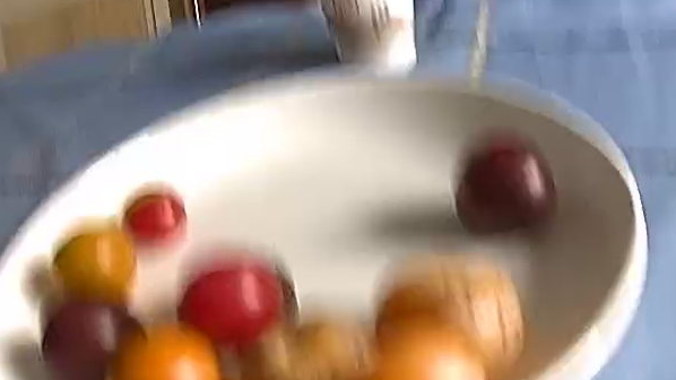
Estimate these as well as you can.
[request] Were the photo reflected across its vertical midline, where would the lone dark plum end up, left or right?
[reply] Left.
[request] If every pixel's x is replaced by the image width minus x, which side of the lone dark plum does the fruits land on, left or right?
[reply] Right.
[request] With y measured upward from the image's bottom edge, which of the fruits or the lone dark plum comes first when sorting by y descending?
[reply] The lone dark plum.
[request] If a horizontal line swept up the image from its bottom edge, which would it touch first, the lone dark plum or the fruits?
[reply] The fruits.
